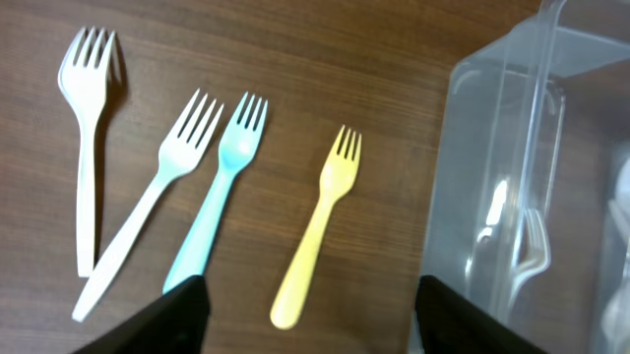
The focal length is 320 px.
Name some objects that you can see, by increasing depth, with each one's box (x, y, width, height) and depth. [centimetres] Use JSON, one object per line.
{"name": "white plastic fork", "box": [58, 28, 57, 249], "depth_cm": 19.7}
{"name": "white plastic fork", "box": [72, 89, 151, 233], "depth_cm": 22.3}
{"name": "light blue fork", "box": [162, 92, 106, 202], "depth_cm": 22.8}
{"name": "yellow fork", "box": [271, 126, 90, 203], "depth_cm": 24.2}
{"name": "white plastic fork", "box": [491, 208, 60, 116], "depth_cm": 28.3}
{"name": "clear plastic container", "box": [421, 0, 209, 354], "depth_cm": 28.8}

